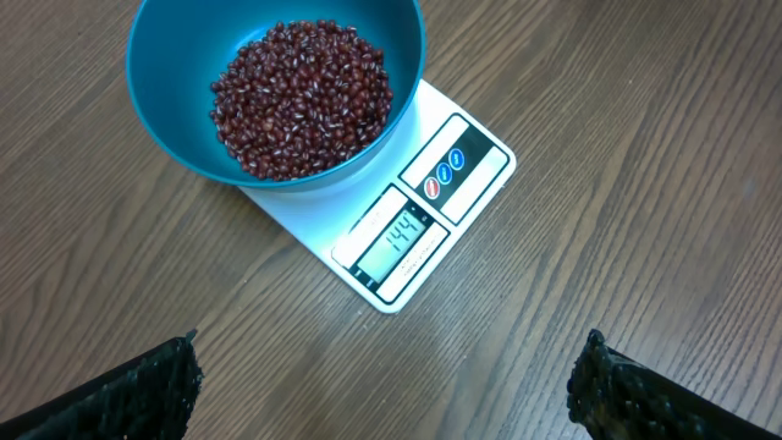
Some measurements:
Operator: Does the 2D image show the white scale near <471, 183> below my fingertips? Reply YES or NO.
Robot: NO
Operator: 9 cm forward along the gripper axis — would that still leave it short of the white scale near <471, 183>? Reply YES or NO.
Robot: YES
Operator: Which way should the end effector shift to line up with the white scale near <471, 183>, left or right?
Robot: right
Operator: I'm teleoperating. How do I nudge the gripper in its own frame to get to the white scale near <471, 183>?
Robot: right: 5.7 cm, then down: 3.1 cm, then forward: 20.1 cm
